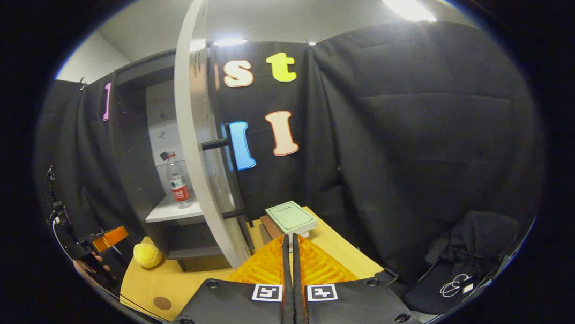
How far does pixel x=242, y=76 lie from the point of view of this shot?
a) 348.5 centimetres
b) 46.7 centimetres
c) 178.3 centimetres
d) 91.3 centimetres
d
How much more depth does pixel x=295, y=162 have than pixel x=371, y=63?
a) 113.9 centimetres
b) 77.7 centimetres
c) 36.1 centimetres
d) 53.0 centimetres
c
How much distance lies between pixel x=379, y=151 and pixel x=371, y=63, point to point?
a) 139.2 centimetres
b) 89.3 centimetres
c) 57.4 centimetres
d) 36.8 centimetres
c
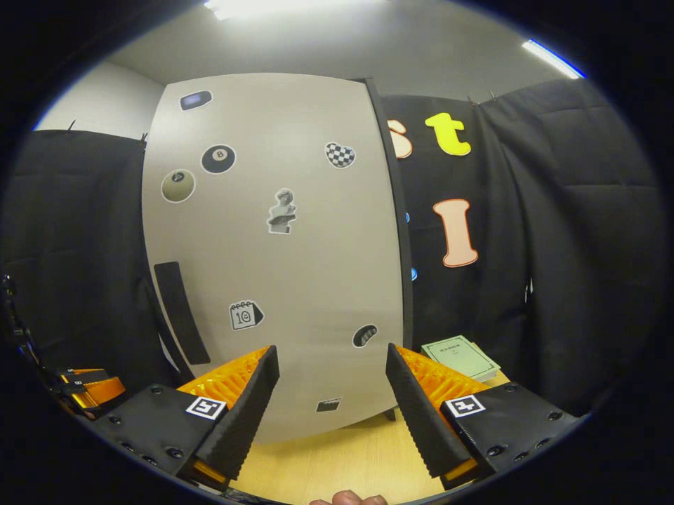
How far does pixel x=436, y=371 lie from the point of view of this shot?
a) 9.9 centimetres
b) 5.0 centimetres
a
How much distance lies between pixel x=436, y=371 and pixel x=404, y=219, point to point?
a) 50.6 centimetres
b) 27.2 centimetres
b
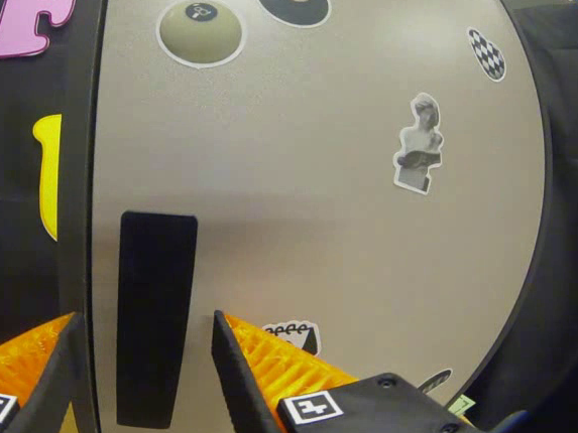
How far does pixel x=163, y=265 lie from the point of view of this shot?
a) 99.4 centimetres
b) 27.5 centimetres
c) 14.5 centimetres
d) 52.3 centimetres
c
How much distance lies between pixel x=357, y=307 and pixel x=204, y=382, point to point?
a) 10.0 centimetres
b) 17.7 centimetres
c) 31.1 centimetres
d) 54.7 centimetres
a
